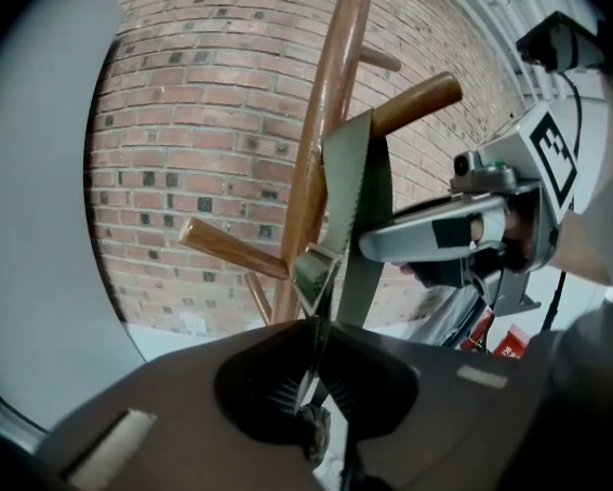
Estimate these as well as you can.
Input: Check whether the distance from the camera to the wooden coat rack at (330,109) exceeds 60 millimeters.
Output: Yes
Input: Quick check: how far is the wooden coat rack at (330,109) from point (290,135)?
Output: 348 millimeters
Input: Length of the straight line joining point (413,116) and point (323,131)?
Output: 62 millimeters
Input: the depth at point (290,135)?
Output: 381 millimeters
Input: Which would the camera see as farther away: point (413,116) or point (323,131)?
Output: Point (323,131)
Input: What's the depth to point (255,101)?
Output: 324 millimeters
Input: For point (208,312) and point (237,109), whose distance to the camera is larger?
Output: Point (208,312)
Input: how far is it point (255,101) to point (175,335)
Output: 925 millimeters
